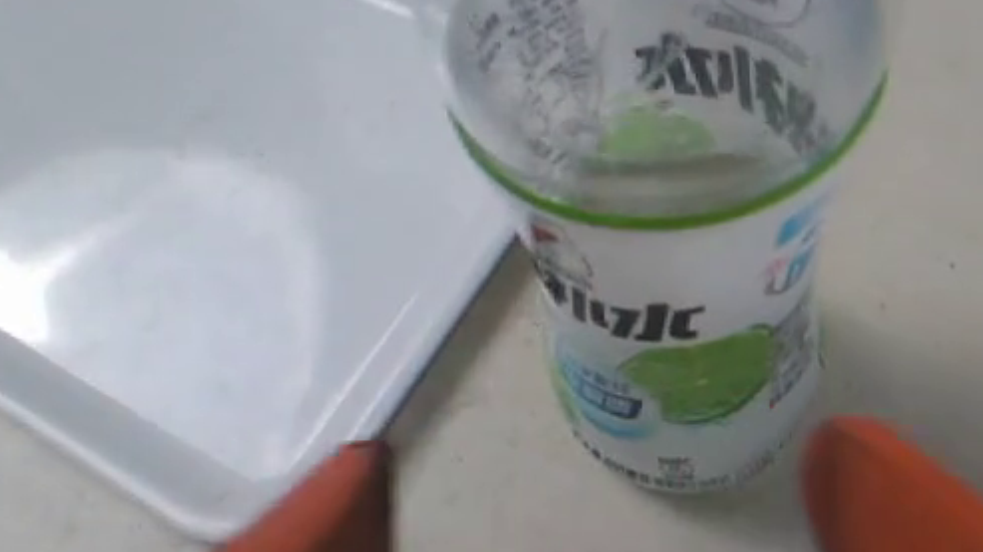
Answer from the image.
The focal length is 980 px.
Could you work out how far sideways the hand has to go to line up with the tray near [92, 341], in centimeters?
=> left by 16.0cm
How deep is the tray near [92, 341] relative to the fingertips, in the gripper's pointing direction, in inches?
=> around 7.0in
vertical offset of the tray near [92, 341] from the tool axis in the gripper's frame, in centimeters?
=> down by 6.3cm
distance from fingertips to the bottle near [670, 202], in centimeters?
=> around 4.9cm
